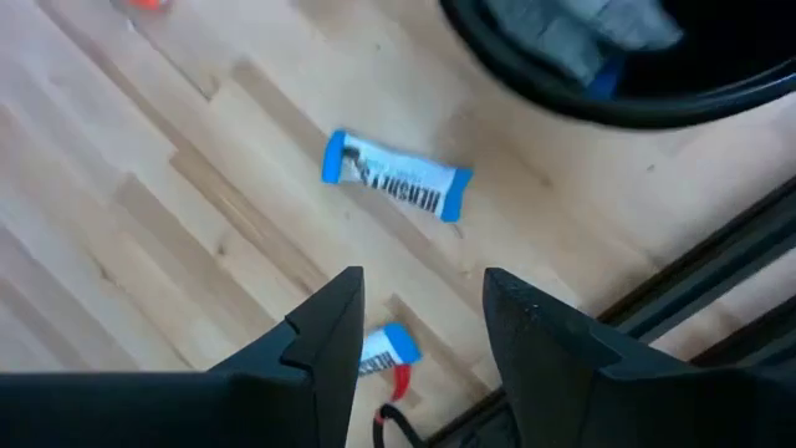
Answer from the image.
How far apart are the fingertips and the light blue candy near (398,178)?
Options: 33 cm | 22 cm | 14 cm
14 cm

